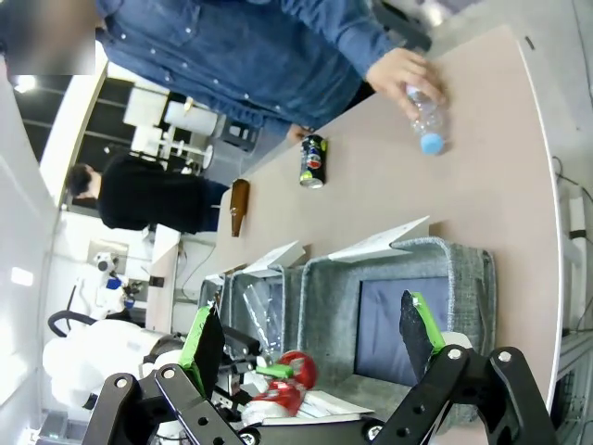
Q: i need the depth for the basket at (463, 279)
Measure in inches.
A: Maybe 12 inches.
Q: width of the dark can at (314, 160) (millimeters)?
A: It's about 56 millimeters across.
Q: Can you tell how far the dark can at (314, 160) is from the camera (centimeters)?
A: 72 centimeters or so.
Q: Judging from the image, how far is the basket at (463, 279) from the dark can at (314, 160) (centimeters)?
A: approx 47 centimeters
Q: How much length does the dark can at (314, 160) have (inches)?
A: close to 5 inches
